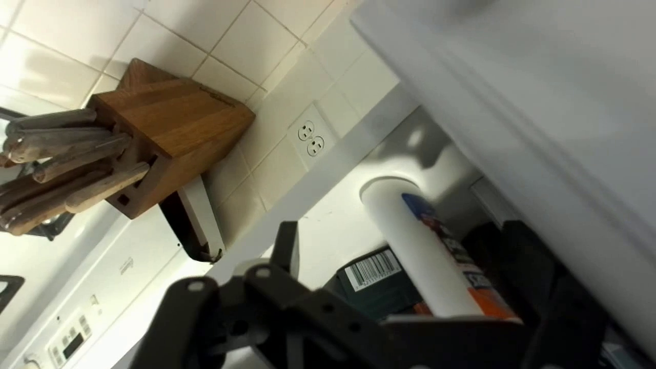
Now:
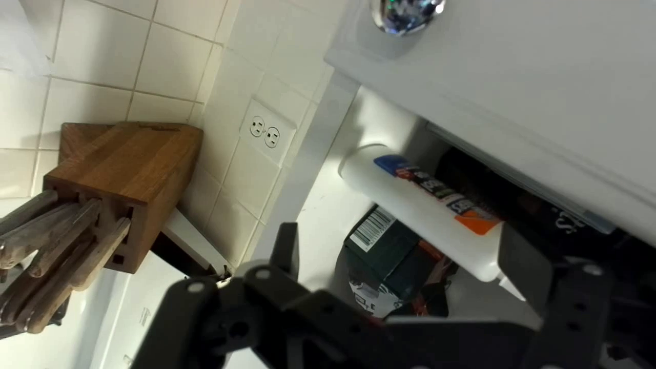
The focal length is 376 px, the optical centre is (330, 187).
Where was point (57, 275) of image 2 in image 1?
[60, 189]
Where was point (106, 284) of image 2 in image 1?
[107, 221]
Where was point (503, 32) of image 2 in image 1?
[608, 95]
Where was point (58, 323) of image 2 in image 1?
[51, 238]
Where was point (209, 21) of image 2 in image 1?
[303, 18]
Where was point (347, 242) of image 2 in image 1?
[340, 273]
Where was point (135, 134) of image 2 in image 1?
[192, 93]
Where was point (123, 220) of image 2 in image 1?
[143, 164]
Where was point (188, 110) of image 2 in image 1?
[250, 92]
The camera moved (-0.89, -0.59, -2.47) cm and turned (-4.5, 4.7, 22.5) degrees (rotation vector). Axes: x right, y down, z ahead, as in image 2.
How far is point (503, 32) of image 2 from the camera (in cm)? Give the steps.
Match in image 1: (608, 95)
Lens distortion: small
Without the rotation = (608, 95) rotated by (4.5, -4.7, -22.5) degrees = (512, -24)
Shift in y = -24 - 32 = -56 px
Pixels from centre = -24 - 187 = -211 px
Depth = (focal length · move down - pixels from centre · move ahead) / shift = (376 · (-0.59) - (-211) · (-2.47)) / (-56) = (-221.84 - 521.17) / (-56) = -743.01 / (-56) = 13.3 cm
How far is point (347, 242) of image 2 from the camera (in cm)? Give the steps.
Match in image 1: (340, 273)
Lens distortion: small
Without the rotation = (340, 273) rotated by (4.5, -4.7, -22.5) degrees = (336, 239)
Shift in x = 336 - 347 = -11 px
Pixels from centre = 336 - 330 = 6 px
Depth = (focal length · move right - pixels from centre · move ahead) / shift = (376 · (-0.89) - 6 · (-2.47)) / (-11) = (-334.64 - (-14.82)) / (-11) = -319.82 / (-11) = 29.1 cm
